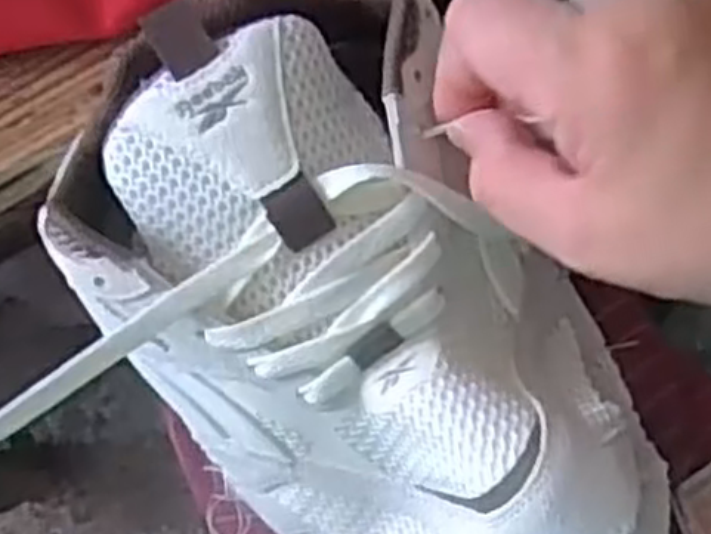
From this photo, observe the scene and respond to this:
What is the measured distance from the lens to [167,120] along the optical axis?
1.037ft

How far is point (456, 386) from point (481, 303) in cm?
3.2

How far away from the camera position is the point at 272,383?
1.063 feet

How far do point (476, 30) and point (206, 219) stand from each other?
0.097 metres

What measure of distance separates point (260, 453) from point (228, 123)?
0.106m

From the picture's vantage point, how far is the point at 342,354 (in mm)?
315

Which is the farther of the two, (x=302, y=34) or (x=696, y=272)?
(x=302, y=34)

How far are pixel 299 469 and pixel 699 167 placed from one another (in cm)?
16.4

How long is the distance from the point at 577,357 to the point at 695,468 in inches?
2.67

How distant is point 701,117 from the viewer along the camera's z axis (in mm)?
248

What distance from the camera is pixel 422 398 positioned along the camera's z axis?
0.310 m

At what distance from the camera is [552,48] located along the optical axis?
26.0 cm

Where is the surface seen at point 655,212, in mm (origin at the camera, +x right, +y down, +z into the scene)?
(75, -14, 263)

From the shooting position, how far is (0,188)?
38.0 centimetres

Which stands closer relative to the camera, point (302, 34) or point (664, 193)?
point (664, 193)

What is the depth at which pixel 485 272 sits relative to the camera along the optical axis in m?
0.329

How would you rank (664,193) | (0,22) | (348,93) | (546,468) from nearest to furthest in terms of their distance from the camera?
(664,193) → (546,468) → (348,93) → (0,22)

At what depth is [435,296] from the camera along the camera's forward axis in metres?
0.319

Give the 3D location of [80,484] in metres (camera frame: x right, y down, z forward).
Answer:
(-0.203, 0.162, 0.806)

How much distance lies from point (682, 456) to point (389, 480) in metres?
0.110

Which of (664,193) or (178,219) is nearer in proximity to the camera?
(664,193)

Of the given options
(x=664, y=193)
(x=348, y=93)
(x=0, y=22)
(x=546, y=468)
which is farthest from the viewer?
(x=0, y=22)

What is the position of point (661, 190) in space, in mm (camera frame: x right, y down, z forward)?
(75, -19, 259)
